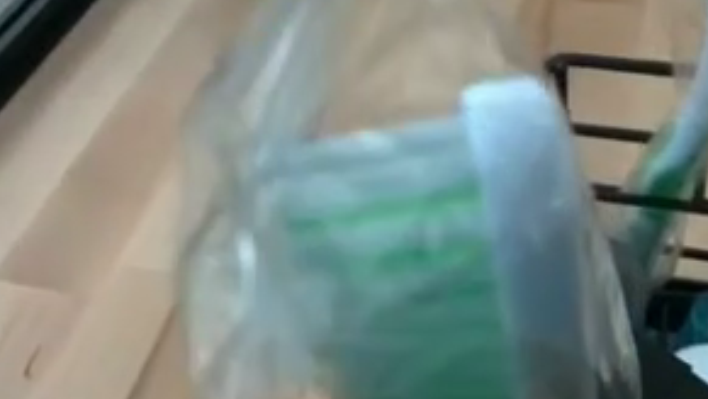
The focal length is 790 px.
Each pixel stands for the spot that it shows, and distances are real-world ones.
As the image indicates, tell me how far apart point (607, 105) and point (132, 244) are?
200mm

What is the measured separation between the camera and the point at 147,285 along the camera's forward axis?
0.990 ft

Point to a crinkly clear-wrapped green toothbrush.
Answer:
(448, 268)

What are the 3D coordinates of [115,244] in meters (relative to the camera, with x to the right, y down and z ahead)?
(-0.091, 0.017, 0.320)

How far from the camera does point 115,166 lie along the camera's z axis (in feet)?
1.154

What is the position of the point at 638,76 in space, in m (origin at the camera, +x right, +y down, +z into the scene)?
(0.123, -0.053, 0.328)

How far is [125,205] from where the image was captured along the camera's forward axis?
1.097 ft

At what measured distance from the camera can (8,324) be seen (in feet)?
0.992

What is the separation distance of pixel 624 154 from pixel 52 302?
0.223 meters

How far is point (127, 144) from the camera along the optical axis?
36.1 centimetres

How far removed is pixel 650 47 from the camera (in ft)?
1.095

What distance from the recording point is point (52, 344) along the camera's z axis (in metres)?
0.292

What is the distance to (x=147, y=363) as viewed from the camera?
279 mm
